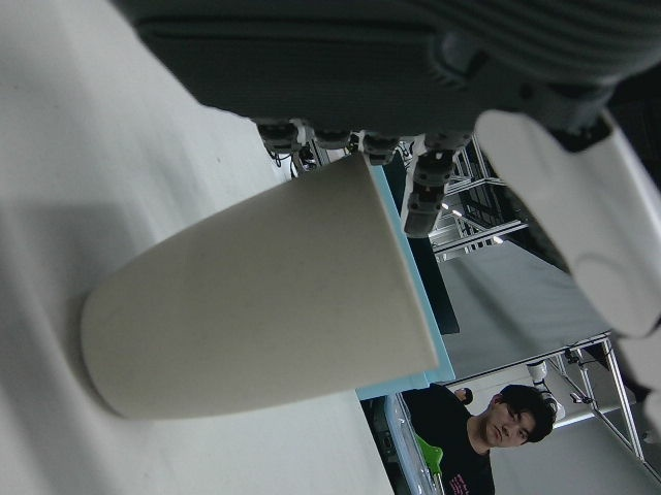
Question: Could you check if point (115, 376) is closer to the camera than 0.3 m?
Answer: Yes

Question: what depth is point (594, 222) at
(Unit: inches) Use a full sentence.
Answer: From the lens, point (594, 222) is about 3.0 in away.

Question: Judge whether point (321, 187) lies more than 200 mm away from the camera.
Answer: No

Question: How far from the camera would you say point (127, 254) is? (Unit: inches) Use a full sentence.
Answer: The z-distance from the camera to point (127, 254) is 7.9 in.

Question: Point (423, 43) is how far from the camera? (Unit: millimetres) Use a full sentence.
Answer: Point (423, 43) has a depth from the camera of 73 mm.

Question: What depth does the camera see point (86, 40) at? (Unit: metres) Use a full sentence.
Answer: The camera sees point (86, 40) at a depth of 0.227 m.

